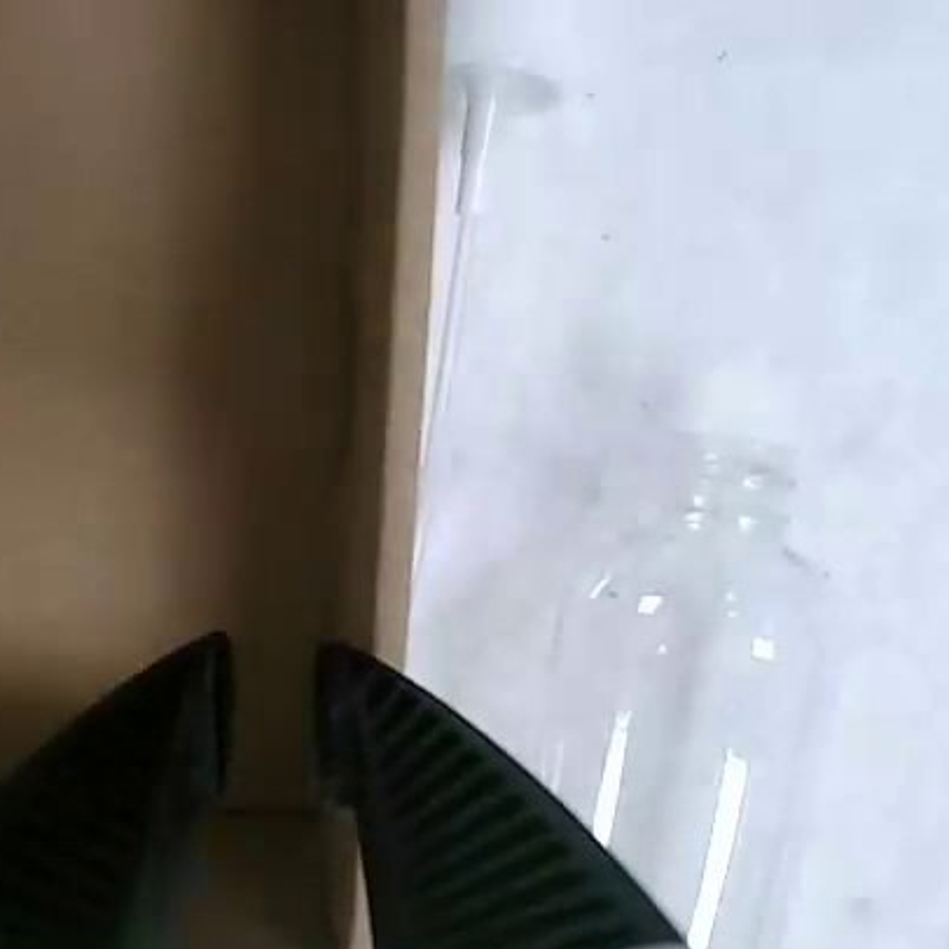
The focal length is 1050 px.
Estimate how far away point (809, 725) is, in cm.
18.7
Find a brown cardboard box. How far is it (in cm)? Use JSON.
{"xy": [45, 286], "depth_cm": 17.3}
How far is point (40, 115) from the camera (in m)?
0.168
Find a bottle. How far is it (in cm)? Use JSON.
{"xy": [683, 655], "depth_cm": 18.5}
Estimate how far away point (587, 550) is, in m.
0.182
